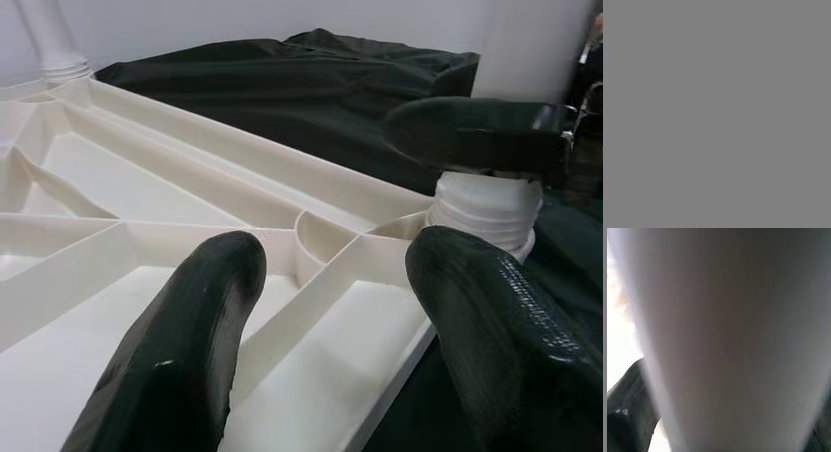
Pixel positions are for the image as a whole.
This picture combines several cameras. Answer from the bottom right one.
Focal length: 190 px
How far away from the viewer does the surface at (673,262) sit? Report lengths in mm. 40 millimeters
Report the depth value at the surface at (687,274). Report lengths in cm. 4.1 centimeters
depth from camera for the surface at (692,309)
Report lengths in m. 0.044 meters
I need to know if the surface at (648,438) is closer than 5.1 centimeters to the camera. No
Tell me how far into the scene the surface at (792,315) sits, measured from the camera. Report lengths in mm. 44 millimeters
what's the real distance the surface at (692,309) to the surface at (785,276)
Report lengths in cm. 2.2 centimeters
